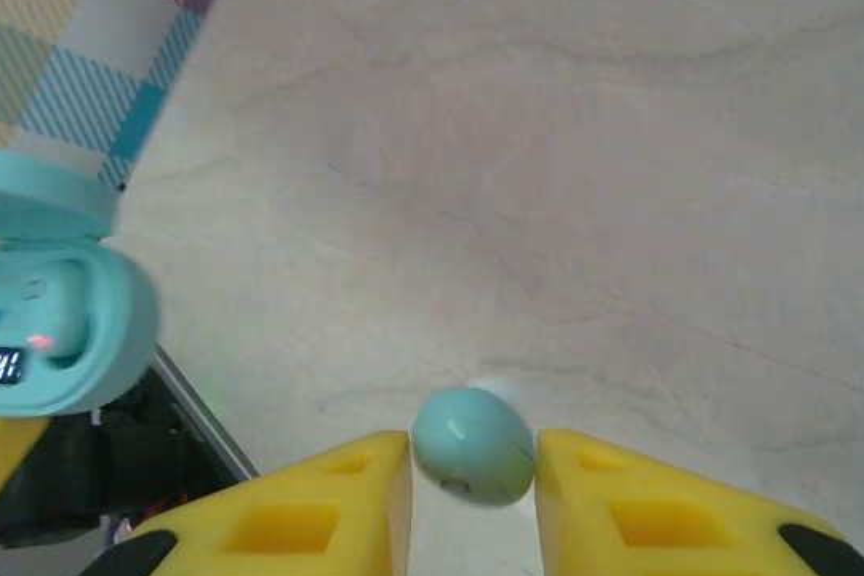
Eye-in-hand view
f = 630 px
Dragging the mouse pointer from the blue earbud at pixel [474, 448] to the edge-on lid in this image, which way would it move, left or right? left
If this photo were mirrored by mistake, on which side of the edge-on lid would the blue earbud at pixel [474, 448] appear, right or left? left
